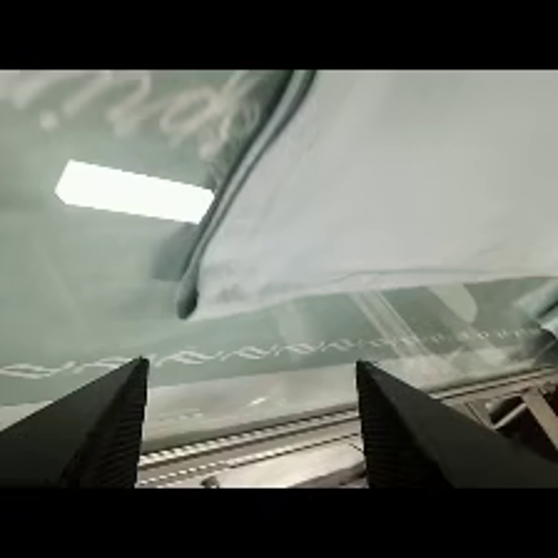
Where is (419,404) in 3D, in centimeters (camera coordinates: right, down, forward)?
(2.5, 1.9, 9.5)

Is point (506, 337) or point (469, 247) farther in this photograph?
point (506, 337)

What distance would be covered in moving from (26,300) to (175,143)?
0.217 feet

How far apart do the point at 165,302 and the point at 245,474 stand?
21.9 cm

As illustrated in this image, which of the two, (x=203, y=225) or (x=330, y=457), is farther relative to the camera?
(x=330, y=457)

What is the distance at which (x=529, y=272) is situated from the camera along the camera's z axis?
39.6cm

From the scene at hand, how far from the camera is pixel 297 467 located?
454 mm

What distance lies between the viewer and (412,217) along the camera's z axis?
26.2 centimetres

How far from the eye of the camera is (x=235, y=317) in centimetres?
25.2

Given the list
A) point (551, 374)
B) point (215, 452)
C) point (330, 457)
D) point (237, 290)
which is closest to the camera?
point (237, 290)

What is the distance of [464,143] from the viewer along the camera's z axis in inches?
9.34

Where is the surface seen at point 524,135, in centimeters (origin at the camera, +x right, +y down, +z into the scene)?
(11.4, -6.6, 25.7)

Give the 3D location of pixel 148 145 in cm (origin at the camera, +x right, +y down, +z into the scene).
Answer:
(-3.0, -3.8, 16.1)

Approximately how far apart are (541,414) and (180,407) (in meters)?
0.54

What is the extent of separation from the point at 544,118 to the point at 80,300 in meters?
0.20

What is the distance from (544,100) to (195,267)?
0.16 meters

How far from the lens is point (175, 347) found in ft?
0.80

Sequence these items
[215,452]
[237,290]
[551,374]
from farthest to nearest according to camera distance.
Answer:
1. [551,374]
2. [215,452]
3. [237,290]

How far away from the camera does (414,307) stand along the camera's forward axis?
0.34 m

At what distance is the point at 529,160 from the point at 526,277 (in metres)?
0.14

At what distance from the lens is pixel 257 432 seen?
1.190 feet

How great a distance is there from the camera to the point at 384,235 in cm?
26.1

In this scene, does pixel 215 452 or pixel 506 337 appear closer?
pixel 215 452
